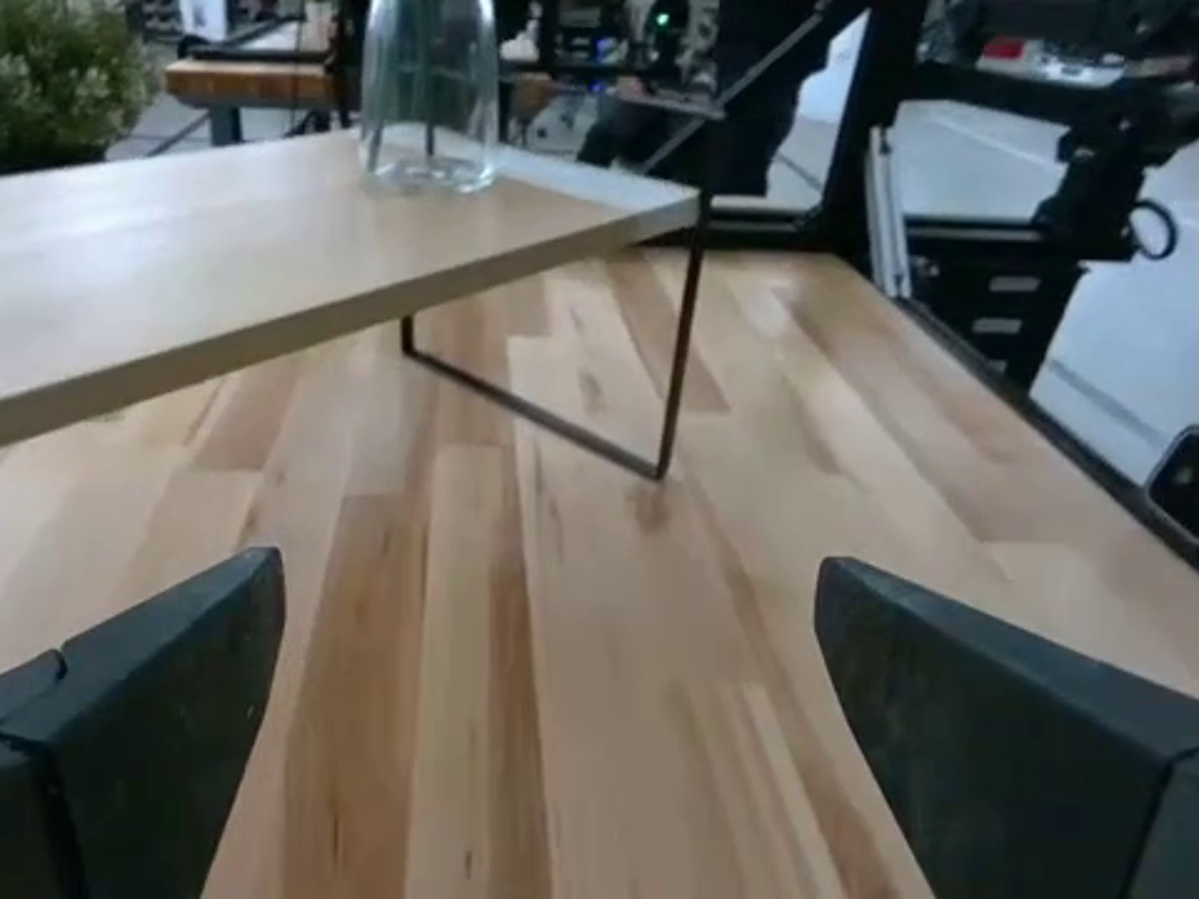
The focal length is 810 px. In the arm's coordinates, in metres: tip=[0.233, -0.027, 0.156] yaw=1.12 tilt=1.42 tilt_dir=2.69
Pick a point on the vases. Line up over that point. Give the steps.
Vases: at (430, 103)
Going straight down, the gripper lands: below the image
Offset right in the image ≈ -0.037 m
Offset up in the image ≈ 0.271 m
Image right, in the arm's axes = (cos(yaw), sin(yaw)) = (cos(1.12), sin(1.12)) = (0.436, 0.900)
Image up, in the arm's axes = (-sin(yaw), cos(yaw)) = (-0.900, 0.436)
Move = offset right * image right + offset up * image up = -0.037 * (0.436, 0.900) + 0.271 * (-0.900, 0.436) = (-0.260, 0.085) m
Target = tip + move = (0.233, -0.027) + (-0.260, 0.085) = (-0.027, 0.058) m
Length of the move = sqrt((-0.260)^2 + 0.085^2) = 0.274 m
Lined up to begin with (within 0.02 m)? 0.274 >= 0.02, so no
